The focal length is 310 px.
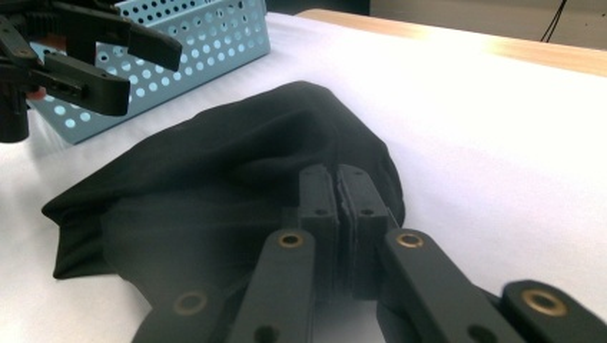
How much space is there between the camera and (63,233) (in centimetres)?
21.7

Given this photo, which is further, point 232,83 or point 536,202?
point 232,83

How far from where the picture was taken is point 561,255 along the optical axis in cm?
15.8

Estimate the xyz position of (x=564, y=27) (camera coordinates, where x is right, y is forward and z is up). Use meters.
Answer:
(0.922, 1.090, 0.506)

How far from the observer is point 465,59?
32.2 cm

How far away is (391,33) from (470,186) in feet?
1.099

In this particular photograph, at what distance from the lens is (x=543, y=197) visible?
185 mm

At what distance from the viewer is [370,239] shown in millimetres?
78

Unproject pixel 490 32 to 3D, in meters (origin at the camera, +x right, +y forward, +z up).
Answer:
(0.763, 1.258, 0.568)

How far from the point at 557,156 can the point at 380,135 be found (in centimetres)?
11.9

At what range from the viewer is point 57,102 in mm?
299

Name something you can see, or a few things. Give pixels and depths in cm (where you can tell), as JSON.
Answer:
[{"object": "basket", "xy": [208, 35], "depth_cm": 36.0}, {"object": "dark fabric", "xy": [216, 163]}]

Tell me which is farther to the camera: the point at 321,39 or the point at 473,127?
the point at 321,39

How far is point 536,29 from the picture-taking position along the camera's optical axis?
114.6 cm

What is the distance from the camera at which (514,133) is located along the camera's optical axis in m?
0.229

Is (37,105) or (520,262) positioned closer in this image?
(520,262)

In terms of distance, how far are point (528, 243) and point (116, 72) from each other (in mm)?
374

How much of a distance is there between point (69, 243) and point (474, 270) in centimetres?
25.4
